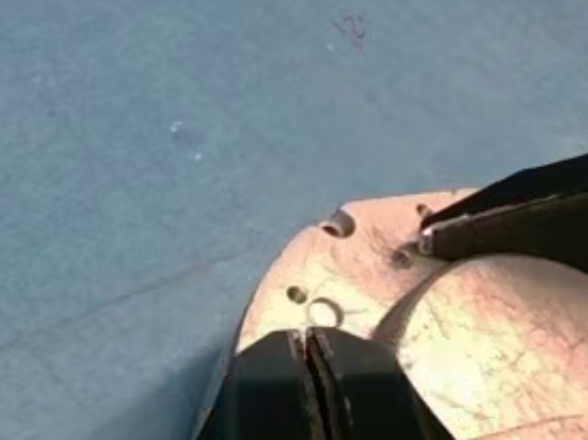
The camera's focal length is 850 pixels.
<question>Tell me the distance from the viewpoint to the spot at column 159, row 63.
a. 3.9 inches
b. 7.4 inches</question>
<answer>b</answer>
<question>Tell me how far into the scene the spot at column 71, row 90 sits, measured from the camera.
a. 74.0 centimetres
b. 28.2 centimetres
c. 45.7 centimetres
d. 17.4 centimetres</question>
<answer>d</answer>
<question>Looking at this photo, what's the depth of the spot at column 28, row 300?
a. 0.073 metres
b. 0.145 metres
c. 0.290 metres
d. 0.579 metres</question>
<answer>b</answer>
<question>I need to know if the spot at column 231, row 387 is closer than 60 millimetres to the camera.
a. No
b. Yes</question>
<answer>a</answer>
